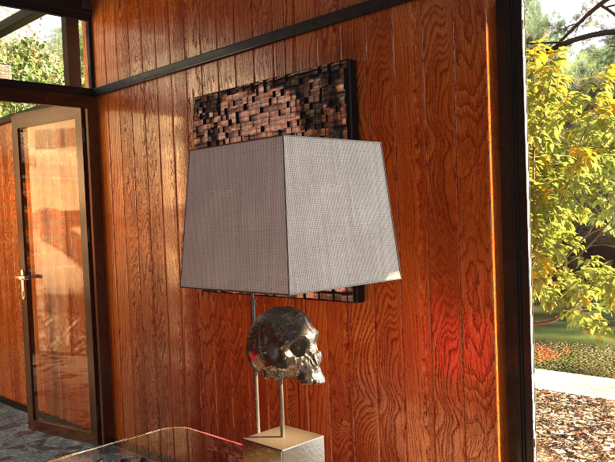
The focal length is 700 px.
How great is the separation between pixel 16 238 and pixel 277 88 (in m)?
2.71

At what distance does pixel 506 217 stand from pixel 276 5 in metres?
1.28

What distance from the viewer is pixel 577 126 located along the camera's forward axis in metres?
2.08

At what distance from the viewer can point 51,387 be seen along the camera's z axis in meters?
4.10

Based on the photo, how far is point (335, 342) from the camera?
2667 millimetres

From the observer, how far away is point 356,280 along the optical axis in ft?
4.30

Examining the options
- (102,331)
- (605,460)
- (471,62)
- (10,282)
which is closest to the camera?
(605,460)

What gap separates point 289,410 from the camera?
2861mm

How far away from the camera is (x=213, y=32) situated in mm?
3098

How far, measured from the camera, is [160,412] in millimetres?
3524

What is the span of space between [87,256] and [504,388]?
2.48 m

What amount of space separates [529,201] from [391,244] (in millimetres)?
953

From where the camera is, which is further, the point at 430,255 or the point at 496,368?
the point at 430,255

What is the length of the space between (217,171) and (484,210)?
1.14 metres

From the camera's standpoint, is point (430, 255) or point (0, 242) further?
point (0, 242)

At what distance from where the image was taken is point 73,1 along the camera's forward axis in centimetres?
374

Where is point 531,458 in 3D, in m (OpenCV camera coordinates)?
(0.71, 0.72, 2.21)

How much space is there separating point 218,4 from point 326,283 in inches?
84.8

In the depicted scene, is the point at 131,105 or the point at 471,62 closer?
the point at 471,62

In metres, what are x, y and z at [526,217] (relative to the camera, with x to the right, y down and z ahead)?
(0.68, -0.04, 2.19)

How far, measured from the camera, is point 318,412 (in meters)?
2.74

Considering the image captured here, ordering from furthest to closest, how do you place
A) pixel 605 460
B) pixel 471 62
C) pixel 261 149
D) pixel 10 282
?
1. pixel 10 282
2. pixel 471 62
3. pixel 605 460
4. pixel 261 149

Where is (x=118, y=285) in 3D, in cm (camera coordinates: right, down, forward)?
(-102, 30, 375)
